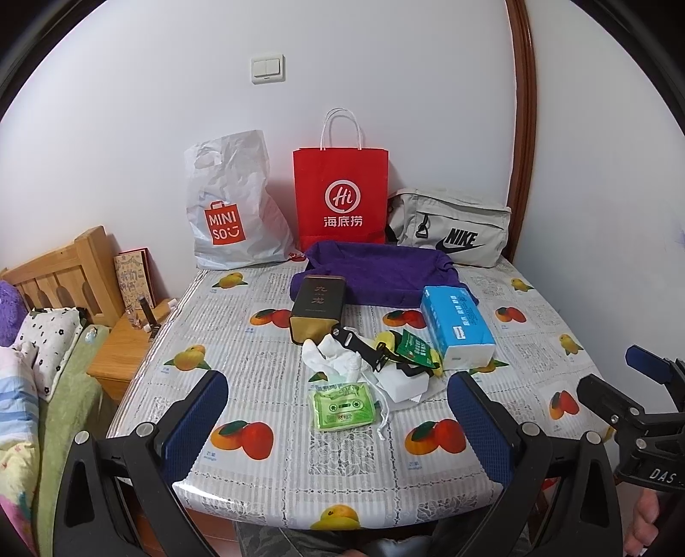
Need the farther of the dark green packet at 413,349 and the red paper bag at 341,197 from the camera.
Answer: The red paper bag
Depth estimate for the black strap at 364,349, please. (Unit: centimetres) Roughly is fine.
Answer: Approximately 36 centimetres
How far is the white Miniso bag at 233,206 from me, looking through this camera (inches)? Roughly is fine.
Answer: Approximately 20 inches
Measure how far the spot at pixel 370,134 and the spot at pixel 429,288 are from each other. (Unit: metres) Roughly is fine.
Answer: Approximately 0.47 metres
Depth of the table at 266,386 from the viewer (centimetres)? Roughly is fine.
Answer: Approximately 35 centimetres
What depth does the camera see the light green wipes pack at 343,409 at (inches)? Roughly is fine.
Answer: Approximately 12 inches
